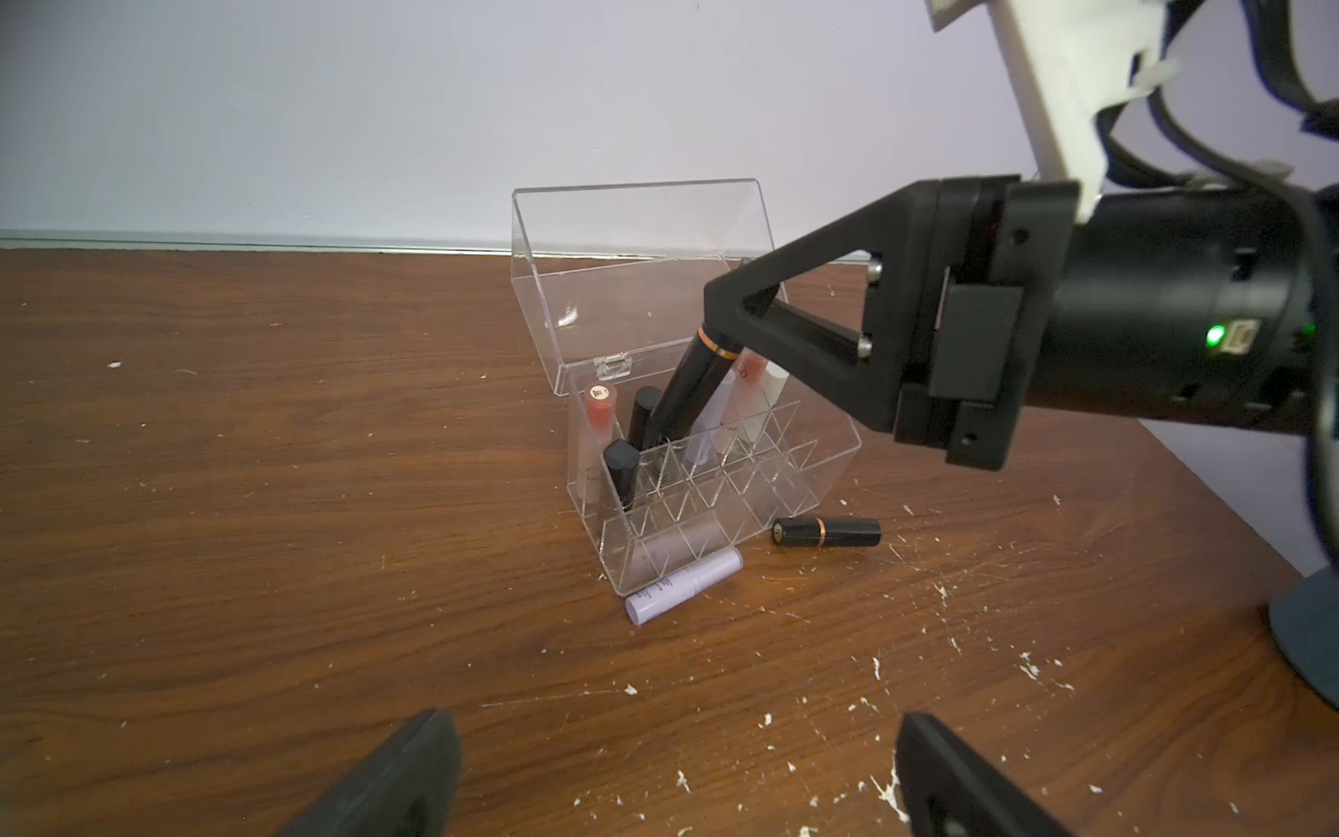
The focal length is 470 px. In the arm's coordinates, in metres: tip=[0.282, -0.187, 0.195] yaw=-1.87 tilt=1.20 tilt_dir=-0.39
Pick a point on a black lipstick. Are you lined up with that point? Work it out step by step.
Black lipstick: at (688, 395)
Where the gripper would land if it went straight down: (588, 824)
Offset right in the image: about 0.018 m
Offset up in the image: about 0.137 m
Image right, in the arm's axes = (cos(yaw), sin(yaw)) = (cos(-1.87), sin(-1.87)) = (-0.295, -0.956)
Image up, in the arm's axes = (-sin(yaw), cos(yaw)) = (0.956, -0.295)
Move = offset right * image right + offset up * image up = 0.018 * (-0.295, -0.956) + 0.137 * (0.956, -0.295) = (0.126, -0.058) m
Target = tip + move = (0.282, -0.187) + (0.126, -0.058) = (0.408, -0.245) m
Distance to move = sqrt(0.126^2 + (-0.058)^2) = 0.139 m
Lined up (within 0.02 m)? 0.139 >= 0.02, so no
